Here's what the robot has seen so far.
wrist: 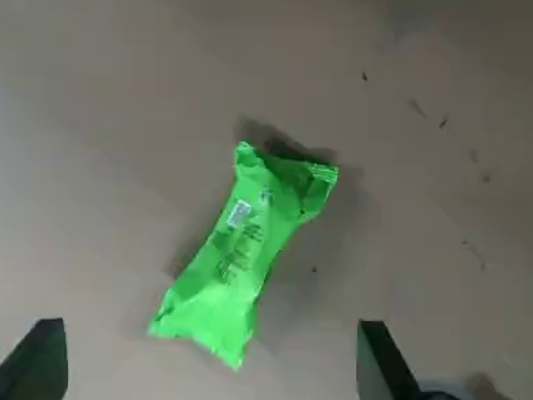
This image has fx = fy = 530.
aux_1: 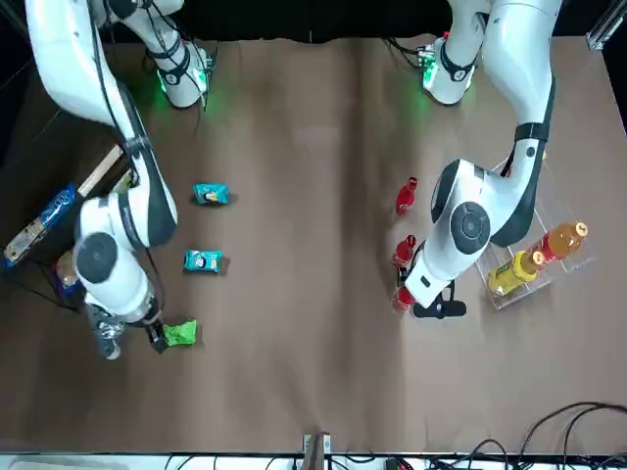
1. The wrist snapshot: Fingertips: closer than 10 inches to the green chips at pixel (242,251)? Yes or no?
Yes.
